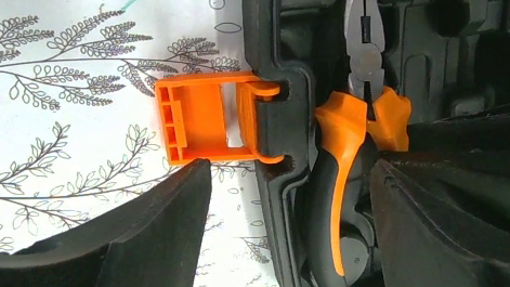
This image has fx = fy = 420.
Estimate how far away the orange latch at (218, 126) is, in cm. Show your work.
True size ≈ 3.7 cm
Endpoints: (217, 73), (220, 161)
Apparent size = √((220 − 217)² + (161 − 73)²) = 88 px
Distance = focal length × true size / apparent size = 420 × 3.7 / 88 = 17.7 cm
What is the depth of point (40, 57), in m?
0.15
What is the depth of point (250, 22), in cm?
15.2
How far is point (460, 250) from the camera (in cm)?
7.4
